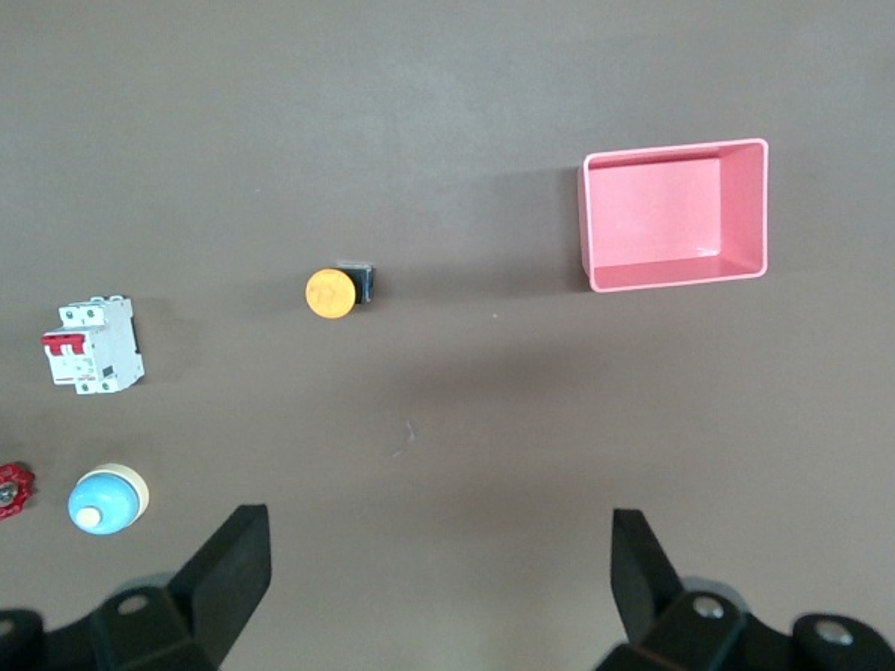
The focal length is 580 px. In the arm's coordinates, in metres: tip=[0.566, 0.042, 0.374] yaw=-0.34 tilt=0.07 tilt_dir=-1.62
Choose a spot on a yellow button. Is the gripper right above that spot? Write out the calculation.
Yellow button: at (328, 291)
Going straight down, the gripper lands at: (460, 302)
Error right in the image ~ -0.100 m
Error up in the image ~ 0.024 m
Image right, in the arm's axes = (cos(yaw), sin(yaw)) = (cos(-0.34), sin(-0.34)) = (0.943, -0.333)
Image up, in the arm's axes = (-sin(yaw), cos(yaw)) = (0.333, 0.943)
Move = error right * image right + error up * image up = -0.100 * (0.943, -0.333) + 0.024 * (0.333, 0.943) = (-0.086, 0.056) m
New position = tip + move = (0.566, 0.042) + (-0.086, 0.056) = (0.480, 0.098) m
Distance to move = sqrt((-0.086)**2 + 0.056**2) = 0.103 m
Lined up (within 0.02 m)? 0.103 >= 0.02, so no
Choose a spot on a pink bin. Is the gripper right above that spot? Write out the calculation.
Pink bin: at (670, 215)
Going straight down, the gripper lands at: (460, 302)
Error right in the image ~ 0.191 m
Error up in the image ~ 0.076 m
Image right, in the arm's axes = (cos(yaw), sin(yaw)) = (cos(-0.34), sin(-0.34)) = (0.943, -0.333)
Image up, in the arm's axes = (-sin(yaw), cos(yaw)) = (0.333, 0.943)
Move = error right * image right + error up * image up = 0.191 * (0.943, -0.333) + 0.076 * (0.333, 0.943) = (0.205, 0.008) m
New position = tip + move = (0.566, 0.042) + (0.205, 0.008) = (0.771, 0.050) m
Distance to move = sqrt(0.205**2 + 0.008**2) = 0.205 m
Lined up (within 0.02 m)? 0.205 >= 0.02, so no
